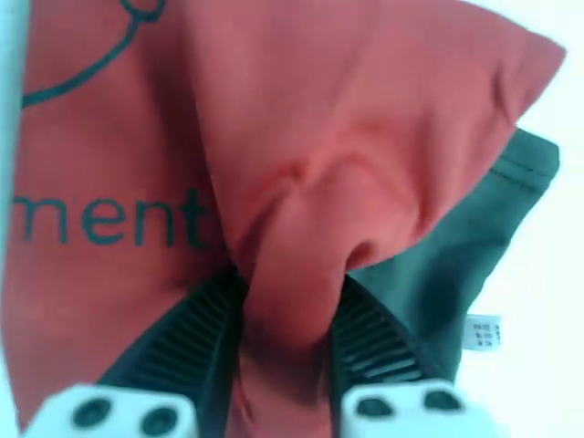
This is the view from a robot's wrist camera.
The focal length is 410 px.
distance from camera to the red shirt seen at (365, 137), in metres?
0.125 m.
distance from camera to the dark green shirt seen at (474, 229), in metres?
0.159 m.
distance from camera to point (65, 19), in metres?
0.116 m.
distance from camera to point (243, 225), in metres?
0.124 m.
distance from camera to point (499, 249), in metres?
0.161 m.
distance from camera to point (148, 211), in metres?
0.129 m.
